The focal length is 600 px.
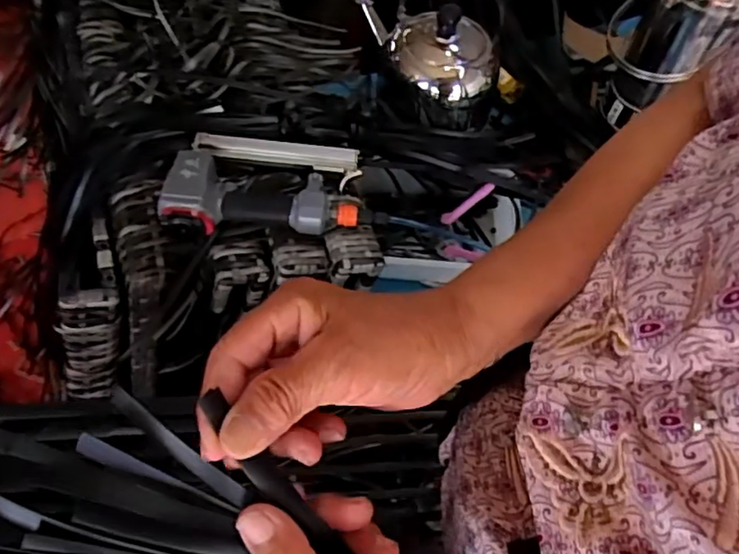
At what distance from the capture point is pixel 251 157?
0.798m

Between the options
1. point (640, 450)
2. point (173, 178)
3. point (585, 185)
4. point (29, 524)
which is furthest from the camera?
point (173, 178)

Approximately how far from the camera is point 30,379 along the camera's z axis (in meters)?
1.374

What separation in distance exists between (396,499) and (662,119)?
1.324ft

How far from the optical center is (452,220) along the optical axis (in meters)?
0.975

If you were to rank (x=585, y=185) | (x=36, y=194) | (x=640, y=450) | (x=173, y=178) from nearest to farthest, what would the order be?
(x=640, y=450)
(x=585, y=185)
(x=173, y=178)
(x=36, y=194)

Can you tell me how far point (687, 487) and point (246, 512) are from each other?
0.548ft

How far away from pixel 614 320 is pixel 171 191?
580 mm

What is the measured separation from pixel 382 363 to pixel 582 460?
3.69 inches

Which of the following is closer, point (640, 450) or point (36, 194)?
point (640, 450)

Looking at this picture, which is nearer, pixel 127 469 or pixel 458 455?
pixel 127 469

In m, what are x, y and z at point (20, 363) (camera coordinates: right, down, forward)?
(-0.813, 0.202, 1.399)

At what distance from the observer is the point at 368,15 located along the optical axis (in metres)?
1.074

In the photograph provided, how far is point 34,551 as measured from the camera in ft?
0.761

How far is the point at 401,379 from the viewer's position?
264 millimetres

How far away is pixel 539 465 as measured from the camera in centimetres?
26.3

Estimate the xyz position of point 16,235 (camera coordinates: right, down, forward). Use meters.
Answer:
(-0.947, -0.111, 1.609)

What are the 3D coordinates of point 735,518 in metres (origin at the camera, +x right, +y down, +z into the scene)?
(0.106, 0.070, 0.174)

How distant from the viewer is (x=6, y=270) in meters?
1.578

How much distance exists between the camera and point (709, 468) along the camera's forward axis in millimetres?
189

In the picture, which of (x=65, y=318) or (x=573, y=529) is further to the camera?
(x=65, y=318)

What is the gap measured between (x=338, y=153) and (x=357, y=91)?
0.459 metres

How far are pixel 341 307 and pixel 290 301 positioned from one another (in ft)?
0.075
